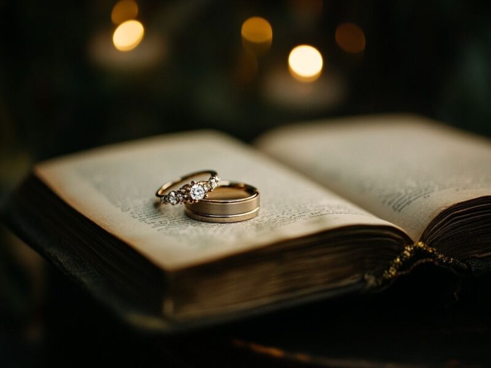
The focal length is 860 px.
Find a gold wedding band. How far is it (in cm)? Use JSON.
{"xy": [226, 203], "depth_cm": 24.0}
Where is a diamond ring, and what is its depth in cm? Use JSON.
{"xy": [188, 188], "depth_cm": 24.5}
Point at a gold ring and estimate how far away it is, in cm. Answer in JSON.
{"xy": [221, 217], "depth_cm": 24.1}
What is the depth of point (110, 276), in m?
0.232
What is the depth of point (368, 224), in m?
0.231
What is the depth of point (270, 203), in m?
0.253
